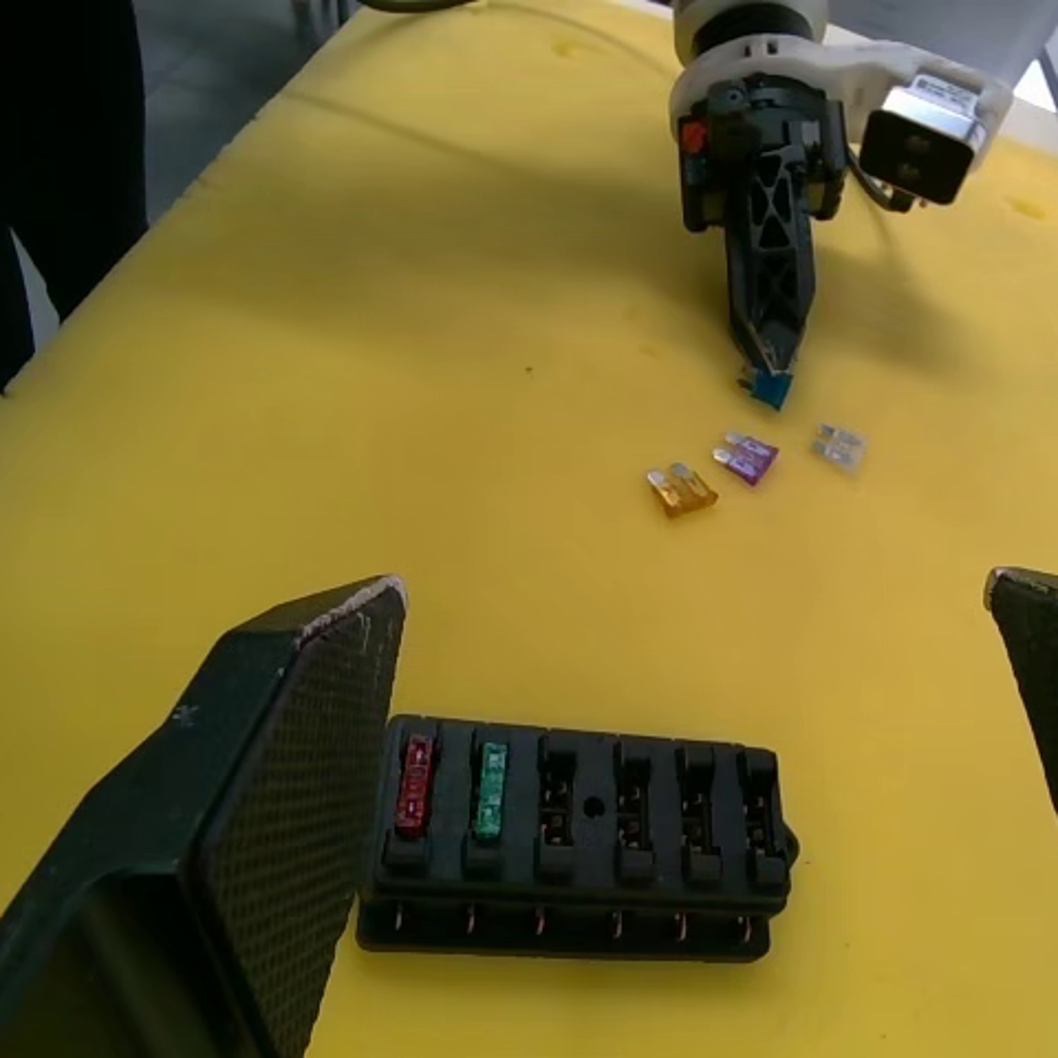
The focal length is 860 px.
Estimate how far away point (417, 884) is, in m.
0.164
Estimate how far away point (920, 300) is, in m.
0.378
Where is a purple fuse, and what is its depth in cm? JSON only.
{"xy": [746, 457], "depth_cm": 28.6}
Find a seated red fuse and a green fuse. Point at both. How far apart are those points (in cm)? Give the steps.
Seated red fuse: pixel (413, 803), depth ≈ 17.1 cm
Green fuse: pixel (492, 754), depth ≈ 18.3 cm
Offset in the image plane ≈ 1.5 cm
Depth offset = 18.3 − 17.1 = 1.2 cm
Distance = √(offset in the image plane² + depth offset²) = √(1.5² + 1.2²) = 1.9 cm
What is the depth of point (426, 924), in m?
0.174
